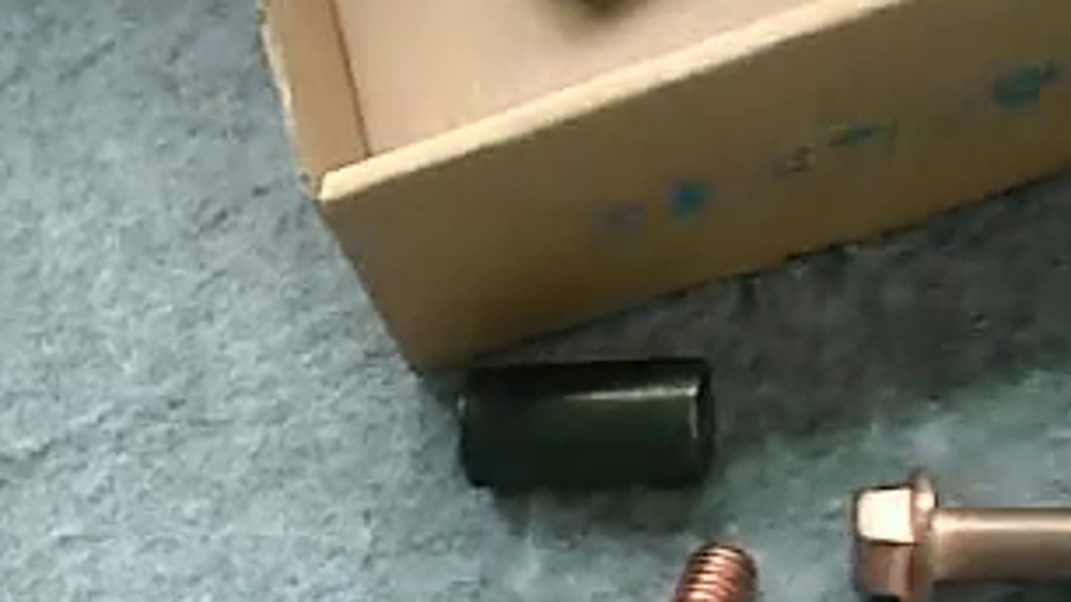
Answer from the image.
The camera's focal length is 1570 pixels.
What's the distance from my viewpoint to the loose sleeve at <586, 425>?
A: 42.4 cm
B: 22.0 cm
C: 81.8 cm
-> B: 22.0 cm
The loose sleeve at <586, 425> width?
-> 1.8 cm
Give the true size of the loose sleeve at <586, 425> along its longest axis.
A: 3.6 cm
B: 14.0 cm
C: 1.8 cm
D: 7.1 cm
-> A: 3.6 cm
